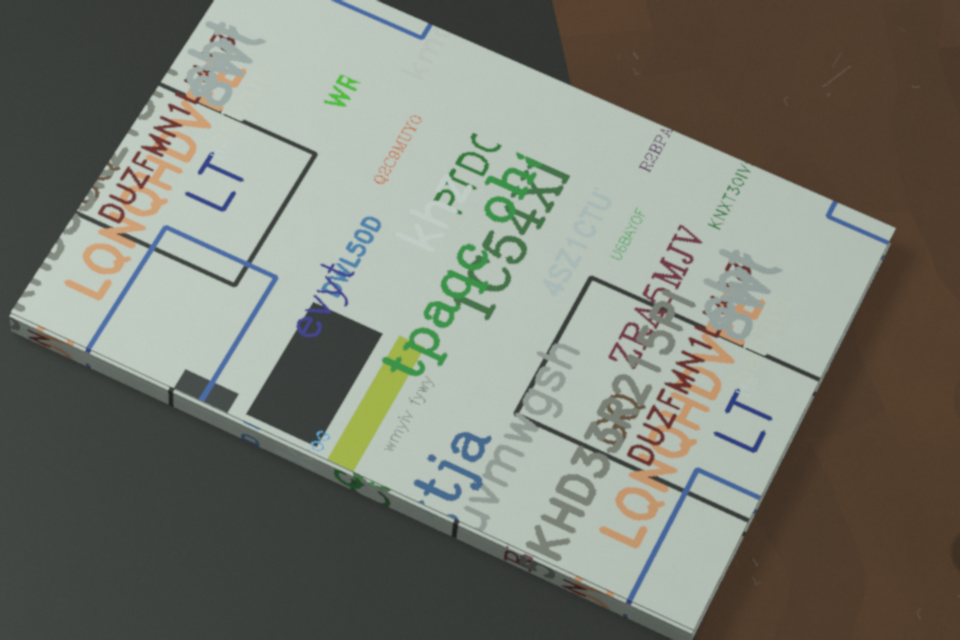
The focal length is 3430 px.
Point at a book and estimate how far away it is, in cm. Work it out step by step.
Position in the image: (462, 294)
Endpoints: (130, 129), (792, 437)
Size in the image = √((792 − 130)² + (437 − 129)²) = 730 px
Physical size ≈ 23.9 cm
Distance from the camera = focal length × physical size ÷ size in the image = 3430 × 23.9 ÷ 730 = 112.3 cm
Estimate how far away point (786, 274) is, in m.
1.11
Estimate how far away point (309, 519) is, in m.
1.07
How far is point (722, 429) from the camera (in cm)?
108.3
